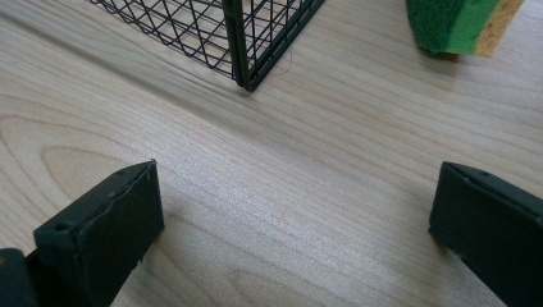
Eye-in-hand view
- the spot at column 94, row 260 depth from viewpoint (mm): 56
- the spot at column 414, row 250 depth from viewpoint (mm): 91
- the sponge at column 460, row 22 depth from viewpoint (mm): 106
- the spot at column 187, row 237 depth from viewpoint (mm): 94
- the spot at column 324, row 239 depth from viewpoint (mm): 93
